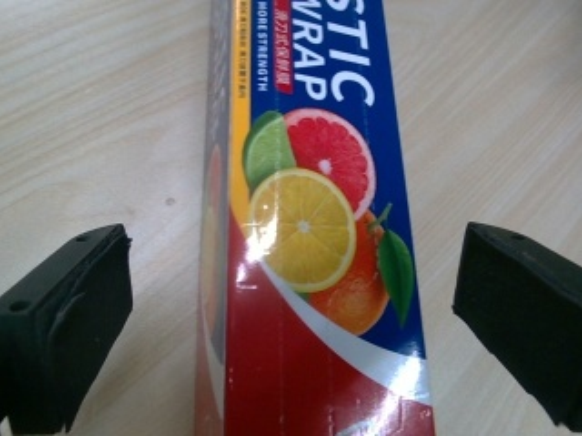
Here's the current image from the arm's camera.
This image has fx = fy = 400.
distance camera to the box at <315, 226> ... 99 mm.
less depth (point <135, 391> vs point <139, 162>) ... Point <135, 391>.
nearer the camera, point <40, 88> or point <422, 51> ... Point <40, 88>.
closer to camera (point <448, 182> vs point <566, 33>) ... Point <448, 182>.
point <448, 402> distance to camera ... 156 mm.
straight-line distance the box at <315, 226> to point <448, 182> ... 113 mm.
